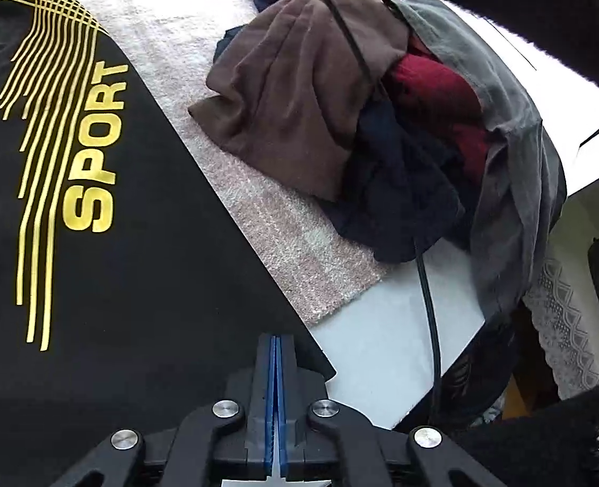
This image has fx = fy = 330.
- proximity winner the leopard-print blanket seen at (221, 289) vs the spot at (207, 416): Not in view.
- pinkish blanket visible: Yep.
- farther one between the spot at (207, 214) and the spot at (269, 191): The spot at (269, 191).
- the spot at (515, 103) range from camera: 189 mm.
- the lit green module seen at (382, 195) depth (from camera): Not visible.
